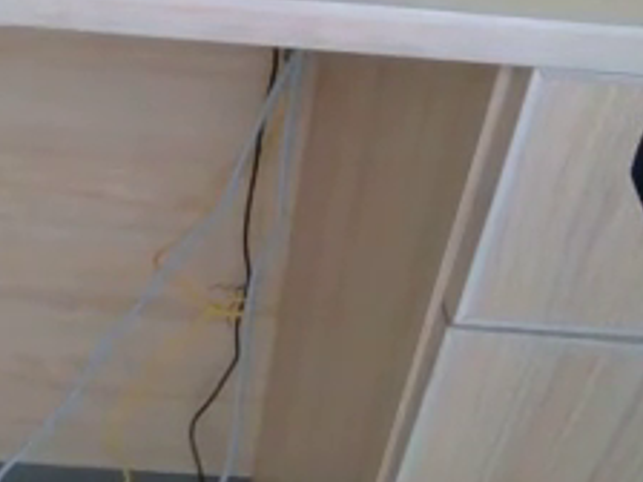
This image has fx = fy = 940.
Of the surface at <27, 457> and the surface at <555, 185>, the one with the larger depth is the surface at <27, 457>.
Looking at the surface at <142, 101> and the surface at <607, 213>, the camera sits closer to the surface at <607, 213>.
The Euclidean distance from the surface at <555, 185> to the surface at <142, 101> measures 22 inches.
